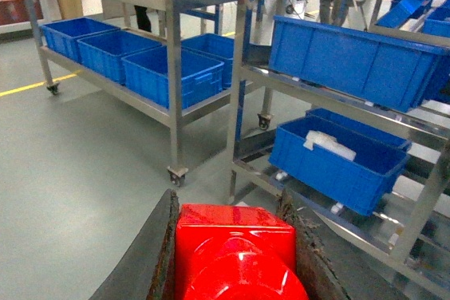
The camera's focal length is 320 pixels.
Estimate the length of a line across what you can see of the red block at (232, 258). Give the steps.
Real size ~ 3.2 cm
Edge pixels: (175, 258), (295, 258)
Size in the image = 295 - 175 = 120 px
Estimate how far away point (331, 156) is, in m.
1.131
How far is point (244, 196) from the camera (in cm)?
155.7
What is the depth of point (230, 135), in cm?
128.3
